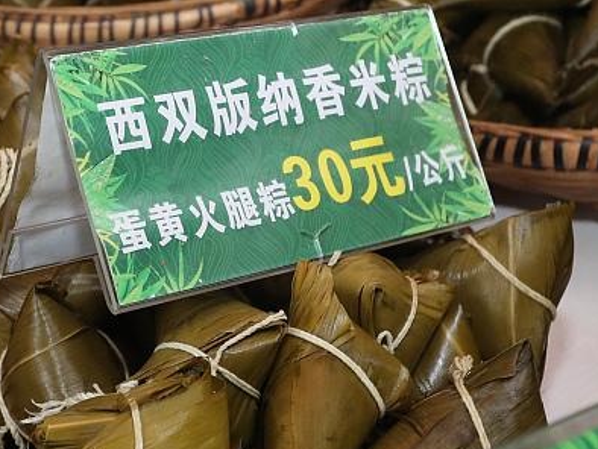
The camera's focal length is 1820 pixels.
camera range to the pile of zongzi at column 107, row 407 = 808 millimeters
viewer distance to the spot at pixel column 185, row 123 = 873 millimeters
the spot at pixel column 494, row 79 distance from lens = 1160 millimeters
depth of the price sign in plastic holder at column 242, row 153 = 883 millimeters
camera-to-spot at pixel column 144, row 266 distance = 847 millimeters
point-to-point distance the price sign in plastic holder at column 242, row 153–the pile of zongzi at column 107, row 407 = 148 millimeters
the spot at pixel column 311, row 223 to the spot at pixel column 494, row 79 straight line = 304 millimeters
